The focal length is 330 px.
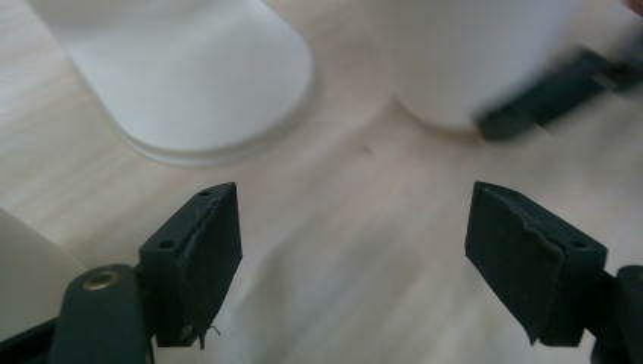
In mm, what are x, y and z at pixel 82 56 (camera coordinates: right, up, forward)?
(-119, 63, 163)

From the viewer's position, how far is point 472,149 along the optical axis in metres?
0.152

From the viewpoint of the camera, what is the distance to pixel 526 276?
7.0 centimetres

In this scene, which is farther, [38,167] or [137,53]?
[137,53]

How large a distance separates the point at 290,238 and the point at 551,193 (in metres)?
0.114

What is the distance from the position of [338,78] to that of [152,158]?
0.100 metres

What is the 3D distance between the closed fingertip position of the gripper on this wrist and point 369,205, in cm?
2.7

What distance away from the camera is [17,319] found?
0.258 ft

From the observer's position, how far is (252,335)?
0.112 meters

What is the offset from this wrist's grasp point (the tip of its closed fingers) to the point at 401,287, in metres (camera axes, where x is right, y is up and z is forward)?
(0.019, -0.032, 0.008)

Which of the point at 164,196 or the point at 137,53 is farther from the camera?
the point at 137,53

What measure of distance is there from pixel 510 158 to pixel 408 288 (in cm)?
8.0

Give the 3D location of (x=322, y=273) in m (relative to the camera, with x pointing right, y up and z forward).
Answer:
(0.001, -0.035, 0.123)

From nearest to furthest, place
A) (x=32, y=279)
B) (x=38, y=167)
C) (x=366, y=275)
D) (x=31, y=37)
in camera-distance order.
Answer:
(x=32, y=279), (x=366, y=275), (x=38, y=167), (x=31, y=37)

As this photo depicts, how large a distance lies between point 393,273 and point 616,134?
0.135 meters

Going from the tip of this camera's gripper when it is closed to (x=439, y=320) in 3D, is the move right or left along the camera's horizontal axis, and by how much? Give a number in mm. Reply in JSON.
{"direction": "right", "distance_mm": 31}

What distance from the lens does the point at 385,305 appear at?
0.385 feet

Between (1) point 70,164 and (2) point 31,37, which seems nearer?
(1) point 70,164

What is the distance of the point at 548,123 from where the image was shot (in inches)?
4.57

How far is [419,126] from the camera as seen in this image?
6.25 inches

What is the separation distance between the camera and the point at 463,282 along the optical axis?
12.1 cm

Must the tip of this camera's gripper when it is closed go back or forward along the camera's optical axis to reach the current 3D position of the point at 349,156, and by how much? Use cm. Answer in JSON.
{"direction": "forward", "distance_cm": 3.7}

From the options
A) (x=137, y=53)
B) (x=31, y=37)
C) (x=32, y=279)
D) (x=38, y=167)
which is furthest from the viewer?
(x=31, y=37)

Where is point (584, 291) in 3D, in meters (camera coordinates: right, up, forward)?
(0.050, -0.021, 0.061)

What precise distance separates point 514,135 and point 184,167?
13.4 centimetres

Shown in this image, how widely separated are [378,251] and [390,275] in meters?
0.010

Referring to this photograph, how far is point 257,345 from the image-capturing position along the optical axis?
0.362 ft
